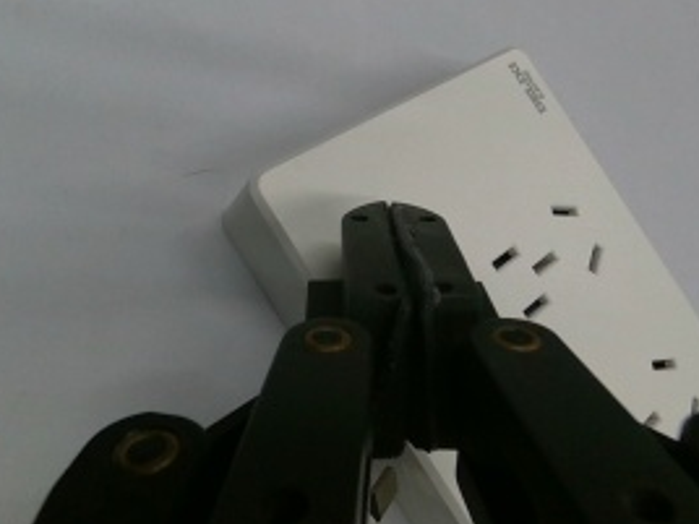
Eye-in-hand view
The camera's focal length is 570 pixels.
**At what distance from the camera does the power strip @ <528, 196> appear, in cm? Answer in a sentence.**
Seen from the camera, the power strip @ <528, 196> lies at a depth of 13.2 cm.

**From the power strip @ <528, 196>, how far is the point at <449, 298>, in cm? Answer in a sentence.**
Between the power strip @ <528, 196> and the point at <449, 298>, the distance is 6.4 cm.

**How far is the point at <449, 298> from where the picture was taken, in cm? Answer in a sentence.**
The point at <449, 298> sits 7.8 cm from the camera.

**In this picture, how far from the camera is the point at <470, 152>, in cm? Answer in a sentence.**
The camera sees the point at <470, 152> at a depth of 13.0 cm.

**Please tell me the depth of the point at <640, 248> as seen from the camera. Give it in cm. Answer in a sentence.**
The estimated depth of the point at <640, 248> from the camera is 14.1 cm.

